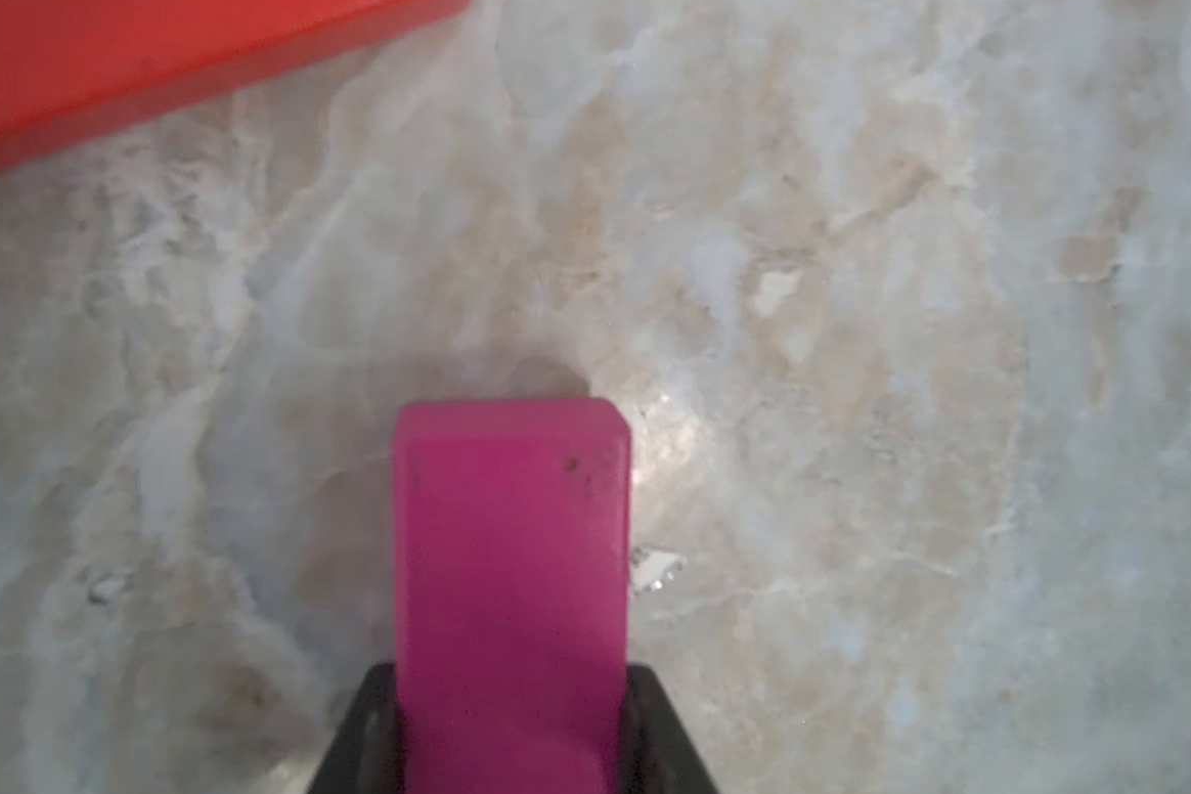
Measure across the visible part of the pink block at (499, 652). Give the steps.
Physical size ≈ 2.8 cm
Edge pixels: (397, 652), (626, 652)
Apparent size = 626 − 397 = 229 px
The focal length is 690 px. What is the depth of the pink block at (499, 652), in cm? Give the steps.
Depth = focal length × physical size / apparent size = 690 × 2.8 / 229 = 8.4 cm
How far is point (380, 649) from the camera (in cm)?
9.8
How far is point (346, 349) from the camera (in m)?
0.09
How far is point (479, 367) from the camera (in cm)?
9.6
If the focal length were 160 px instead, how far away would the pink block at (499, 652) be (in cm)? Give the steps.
Depth = focal length × physical size / apparent size = 160 × 2.8 / 229 = 2.0 cm
